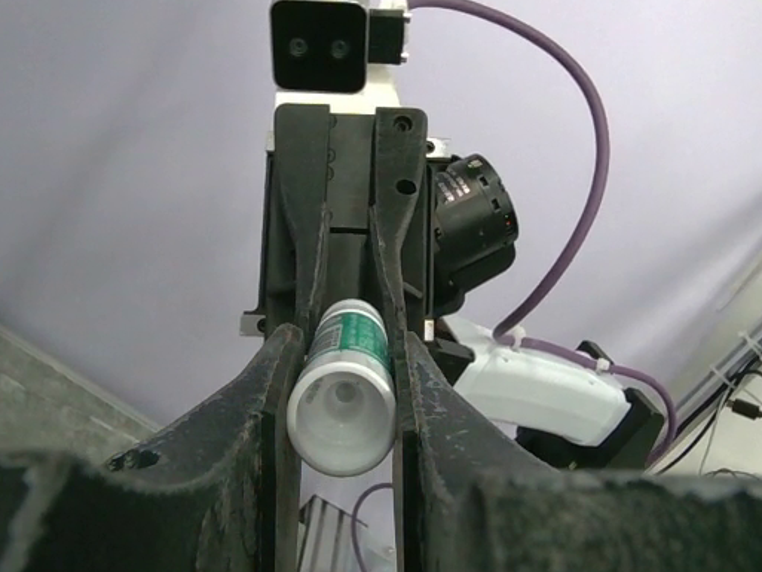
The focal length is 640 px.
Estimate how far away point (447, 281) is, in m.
0.365
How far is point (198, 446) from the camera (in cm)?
8.0
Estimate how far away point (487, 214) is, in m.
0.351
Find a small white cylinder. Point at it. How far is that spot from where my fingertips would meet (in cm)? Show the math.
Where the fingertips would meet: at (355, 339), depth ~ 14.9 cm
Small white cylinder: at (342, 404), depth ~ 9.6 cm
Ahead = object depth - fingertip depth = 9.6 - 14.9 = -5.3 cm
Right of the fingertips ~ 0.0 cm
Down from the fingertips ~ 0.4 cm
Distance = sqrt(ahead**2 + right**2 + down**2) = sqrt((-5.3)**2 + 0.0**2 + 0.4**2) = 5.3 cm
